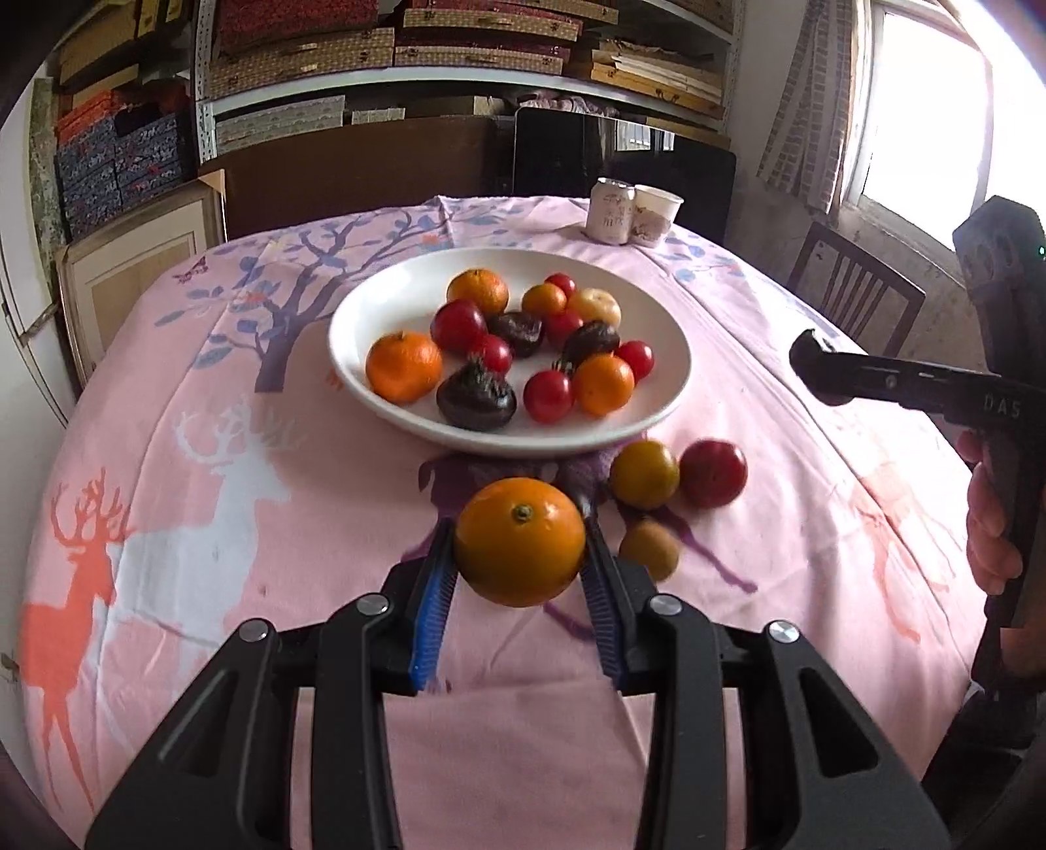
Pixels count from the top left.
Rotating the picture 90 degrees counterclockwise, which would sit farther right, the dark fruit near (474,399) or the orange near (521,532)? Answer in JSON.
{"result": "the orange"}
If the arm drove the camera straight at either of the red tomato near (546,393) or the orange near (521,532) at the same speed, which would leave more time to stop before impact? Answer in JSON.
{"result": "the red tomato"}
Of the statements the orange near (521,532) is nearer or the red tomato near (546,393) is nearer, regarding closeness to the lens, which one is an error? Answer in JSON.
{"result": "the red tomato is nearer"}
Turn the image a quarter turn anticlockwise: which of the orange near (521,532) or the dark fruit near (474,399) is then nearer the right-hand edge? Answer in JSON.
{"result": "the orange"}
